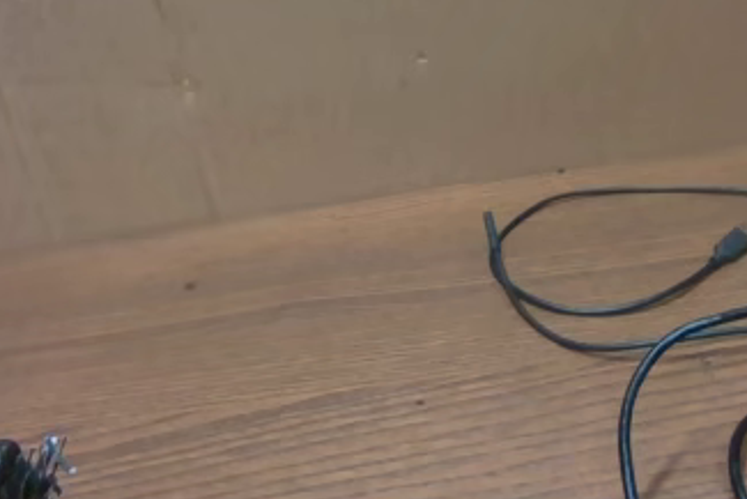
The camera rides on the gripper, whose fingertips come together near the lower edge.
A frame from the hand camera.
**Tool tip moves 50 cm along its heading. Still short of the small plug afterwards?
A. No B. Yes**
A

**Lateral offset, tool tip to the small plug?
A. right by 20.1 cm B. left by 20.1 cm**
A

